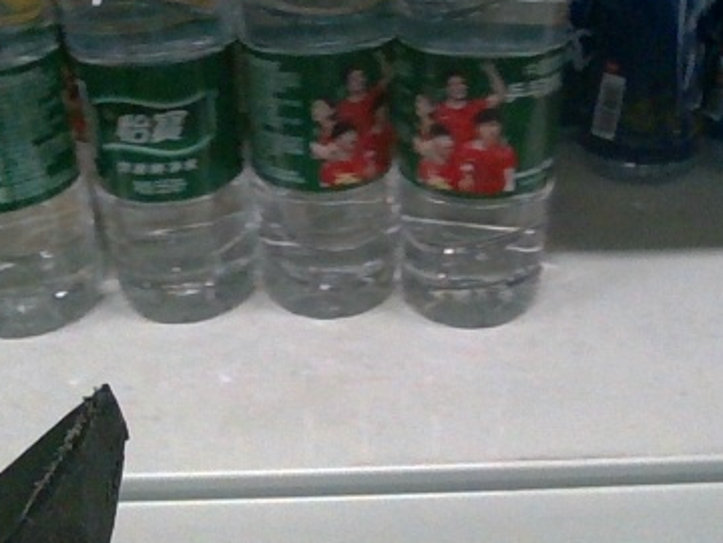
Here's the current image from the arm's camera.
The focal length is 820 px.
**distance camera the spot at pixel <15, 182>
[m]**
Approximately 0.31 m

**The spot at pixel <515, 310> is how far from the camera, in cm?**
Approximately 34 cm

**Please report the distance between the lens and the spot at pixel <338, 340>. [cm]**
Approximately 34 cm

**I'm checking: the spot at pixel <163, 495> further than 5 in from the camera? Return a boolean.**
True

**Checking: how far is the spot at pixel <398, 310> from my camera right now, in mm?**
Approximately 357 mm

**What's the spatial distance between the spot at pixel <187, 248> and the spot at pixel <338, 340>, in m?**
Approximately 0.07 m

